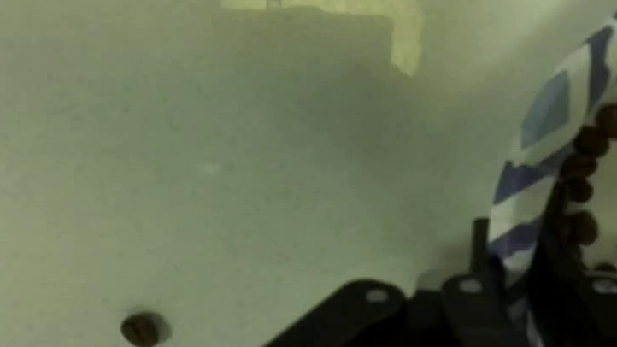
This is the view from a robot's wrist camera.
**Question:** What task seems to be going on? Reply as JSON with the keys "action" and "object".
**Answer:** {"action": "gripping or moving", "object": "blue and white patterned container of brown beans"}

**Question:** If you measured straight from the spot at pixel [172, 2] to the spot at pixel [132, 127] with a ruler, what would you get (mm)? Number only.
**Answer:** 32

**Question:** What depth does the camera see the single bean near [141, 330] at (mm)? Number only.
**Answer:** 169

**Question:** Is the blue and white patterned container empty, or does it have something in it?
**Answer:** It has brown beans in it

**Question:** need distance the single bean near [141, 330] to the spot at pixel [115, 111]
I need it in mm. Number only.
**Answer:** 57

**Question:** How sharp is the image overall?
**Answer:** Soft and somewhat blurry

